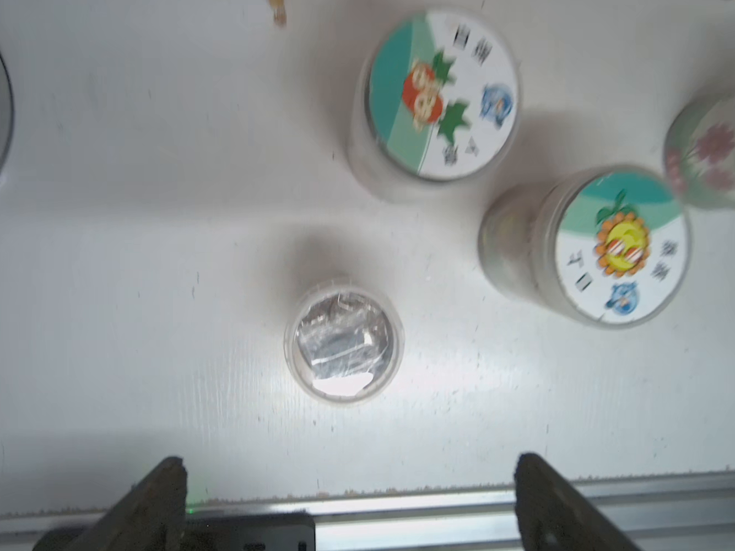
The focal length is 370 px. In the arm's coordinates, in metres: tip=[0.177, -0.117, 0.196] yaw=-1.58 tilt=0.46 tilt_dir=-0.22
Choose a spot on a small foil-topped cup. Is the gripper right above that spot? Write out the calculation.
Small foil-topped cup: pixel (343, 342)
Going straight down, the gripper lands at: (313, 343)
Gap right in the image ≈ 0.017 m
Gap up in the image ≈ 0.000 m
Image right, in the arm's axes = (cos(yaw), sin(yaw)) = (cos(-1.58), sin(-1.58)) = (-0.009, -1.000)
Image up, in the arm's axes = (-sin(yaw), cos(yaw)) = (1.000, -0.009)
Move = gap right · image right + gap up · image up = 0.017 · (-0.009, -1.000) + 0.000 · (1.000, -0.009) = (0.000, -0.017) m
New position = tip + move = (0.177, -0.117) + (0.000, -0.017) = (0.177, -0.134) m
Length of the move = √(0.000² + (-0.017)²) = 0.017 m
Lined up (within 0.02 m)? 0.017 < 0.02, so yes
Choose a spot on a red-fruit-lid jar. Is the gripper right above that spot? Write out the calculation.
Red-fruit-lid jar: pixel (442, 95)
Going straight down, the gripper lands at: (313, 343)
Gap right in the image ≈ 0.062 m
Gap up in the image ≈ 0.122 m
Image right, in the arm's axes = (cos(yaw), sin(yaw)) = (cos(-1.58), sin(-1.58)) = (-0.009, -1.000)
Image up, in the arm's axes = (-sin(yaw), cos(yaw)) = (1.000, -0.009)
Move = gap right · image right + gap up · image up = 0.062 · (-0.009, -1.000) + 0.122 · (1.000, -0.009) = (0.121, -0.063) m
New position = tip + move = (0.177, -0.117) + (0.121, -0.063) = (0.298, -0.180) m
Length of the move = √(0.121² + (-0.063)²) = 0.136 m
Lined up (within 0.02 m)? 0.136 ≥ 0.02, so no
